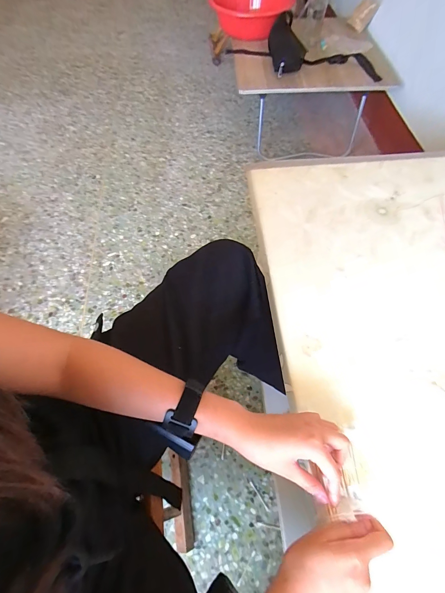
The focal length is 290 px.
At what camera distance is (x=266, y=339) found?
518 millimetres

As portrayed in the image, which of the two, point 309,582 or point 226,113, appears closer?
point 309,582

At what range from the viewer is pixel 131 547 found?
33.8cm

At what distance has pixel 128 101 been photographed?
57.89 inches

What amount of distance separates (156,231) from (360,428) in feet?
2.903

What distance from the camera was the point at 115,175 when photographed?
1212mm

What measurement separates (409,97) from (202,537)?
1.758m

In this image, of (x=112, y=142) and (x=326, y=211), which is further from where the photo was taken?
(x=112, y=142)

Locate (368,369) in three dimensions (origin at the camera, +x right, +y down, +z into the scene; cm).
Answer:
(20.6, 10.3, 40.9)

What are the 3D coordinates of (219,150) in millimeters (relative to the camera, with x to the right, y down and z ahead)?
(-15, -649, 1289)

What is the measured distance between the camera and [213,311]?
1.611 ft

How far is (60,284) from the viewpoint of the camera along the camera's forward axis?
3.033 feet

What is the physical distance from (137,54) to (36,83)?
2.061 feet

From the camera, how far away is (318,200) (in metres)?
0.555

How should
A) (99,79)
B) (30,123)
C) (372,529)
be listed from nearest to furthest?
(372,529), (30,123), (99,79)

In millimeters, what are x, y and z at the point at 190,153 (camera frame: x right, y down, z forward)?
(-140, -631, 1273)

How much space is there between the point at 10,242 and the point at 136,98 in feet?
3.531

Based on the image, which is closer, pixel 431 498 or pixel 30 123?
pixel 431 498

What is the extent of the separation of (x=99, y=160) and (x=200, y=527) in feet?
4.394

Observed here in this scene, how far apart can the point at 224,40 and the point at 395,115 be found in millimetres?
1056

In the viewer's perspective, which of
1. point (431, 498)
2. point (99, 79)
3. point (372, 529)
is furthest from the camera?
point (99, 79)

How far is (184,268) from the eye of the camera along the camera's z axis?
1.550 feet

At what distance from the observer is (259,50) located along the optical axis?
121.5 cm
